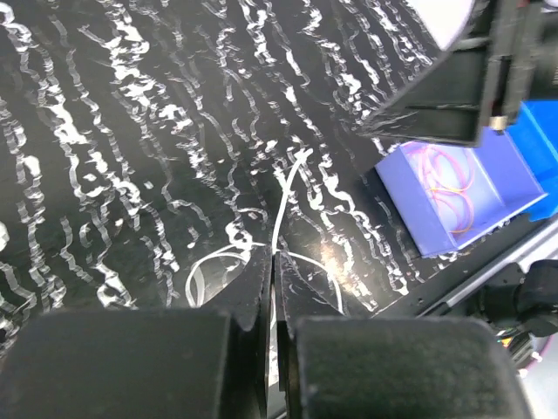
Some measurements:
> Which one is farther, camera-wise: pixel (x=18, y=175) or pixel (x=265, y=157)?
It would be pixel (x=265, y=157).
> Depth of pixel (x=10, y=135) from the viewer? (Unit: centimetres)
Estimated at 40.4 cm.
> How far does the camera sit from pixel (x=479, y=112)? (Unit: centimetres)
It's 20.9 cm away.
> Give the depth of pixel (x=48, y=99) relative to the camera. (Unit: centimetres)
I'd say 43.1 cm.
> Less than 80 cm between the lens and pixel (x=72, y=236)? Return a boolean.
true
